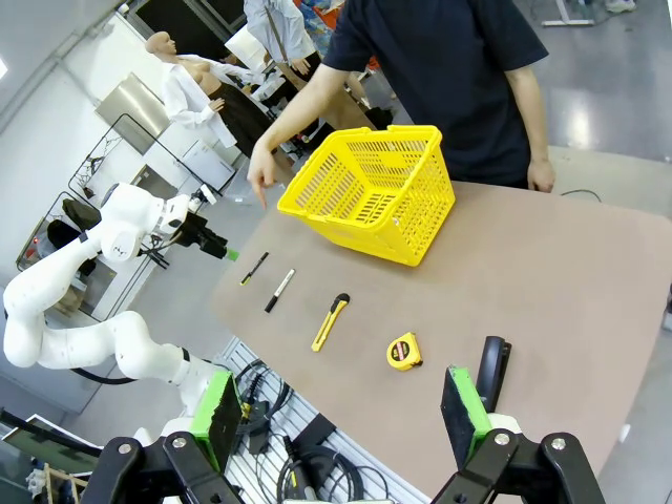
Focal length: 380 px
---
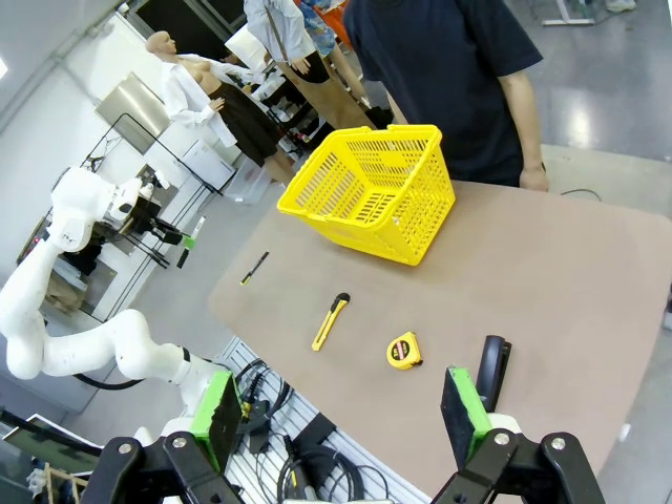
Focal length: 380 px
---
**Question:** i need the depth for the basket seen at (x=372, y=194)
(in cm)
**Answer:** 100 cm

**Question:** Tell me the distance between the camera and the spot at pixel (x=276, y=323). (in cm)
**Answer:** 95 cm

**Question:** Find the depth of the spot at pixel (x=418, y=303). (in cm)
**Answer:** 73 cm

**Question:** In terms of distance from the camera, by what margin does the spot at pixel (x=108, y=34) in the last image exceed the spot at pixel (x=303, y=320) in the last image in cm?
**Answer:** 241 cm

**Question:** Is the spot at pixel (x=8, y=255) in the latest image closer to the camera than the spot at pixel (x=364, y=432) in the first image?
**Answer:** no

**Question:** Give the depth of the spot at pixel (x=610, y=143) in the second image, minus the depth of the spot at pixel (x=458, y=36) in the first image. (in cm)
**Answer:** 97 cm

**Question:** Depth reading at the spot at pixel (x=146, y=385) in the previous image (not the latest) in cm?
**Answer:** 296 cm

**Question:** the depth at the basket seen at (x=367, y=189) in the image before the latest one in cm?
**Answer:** 100 cm

